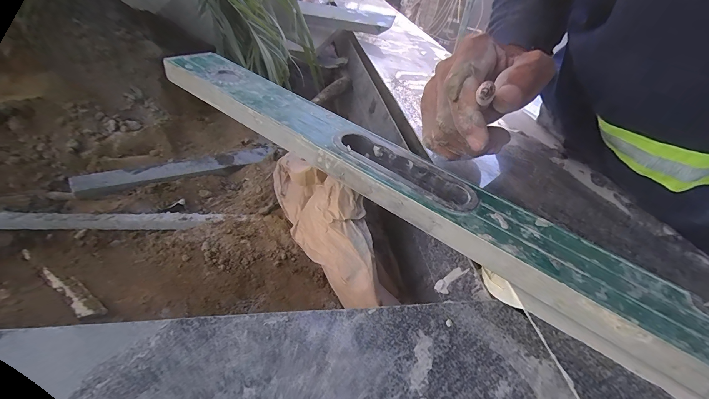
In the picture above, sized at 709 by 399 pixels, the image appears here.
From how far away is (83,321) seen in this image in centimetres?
27.8

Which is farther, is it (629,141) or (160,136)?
(160,136)

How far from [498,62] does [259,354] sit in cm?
24.9

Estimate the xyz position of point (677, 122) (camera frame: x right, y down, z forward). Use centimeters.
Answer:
(21.1, -5.0, 19.7)

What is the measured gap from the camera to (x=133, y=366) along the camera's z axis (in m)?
0.14

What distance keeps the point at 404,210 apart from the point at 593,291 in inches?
4.86

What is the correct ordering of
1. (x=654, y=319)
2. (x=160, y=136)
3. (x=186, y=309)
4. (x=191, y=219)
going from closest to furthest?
1. (x=654, y=319)
2. (x=186, y=309)
3. (x=191, y=219)
4. (x=160, y=136)

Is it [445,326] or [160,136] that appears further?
[160,136]

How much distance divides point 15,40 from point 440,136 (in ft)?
1.60

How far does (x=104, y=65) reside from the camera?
0.46 metres

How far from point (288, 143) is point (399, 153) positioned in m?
0.09

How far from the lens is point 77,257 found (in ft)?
1.05

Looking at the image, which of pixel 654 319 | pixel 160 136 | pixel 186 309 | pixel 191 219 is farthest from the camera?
pixel 160 136

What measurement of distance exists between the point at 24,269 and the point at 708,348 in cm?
55.0

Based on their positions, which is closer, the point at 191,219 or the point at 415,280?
the point at 415,280

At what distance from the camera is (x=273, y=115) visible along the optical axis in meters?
0.27

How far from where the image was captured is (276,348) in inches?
6.50

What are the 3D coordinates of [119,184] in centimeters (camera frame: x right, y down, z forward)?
(-28.4, -1.8, 36.7)

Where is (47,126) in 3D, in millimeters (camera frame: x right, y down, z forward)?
(-370, -88, 365)

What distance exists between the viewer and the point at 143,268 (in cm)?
32.7

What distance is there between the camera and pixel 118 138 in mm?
404

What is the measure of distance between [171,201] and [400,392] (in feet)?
1.17

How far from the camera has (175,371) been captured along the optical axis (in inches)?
5.82
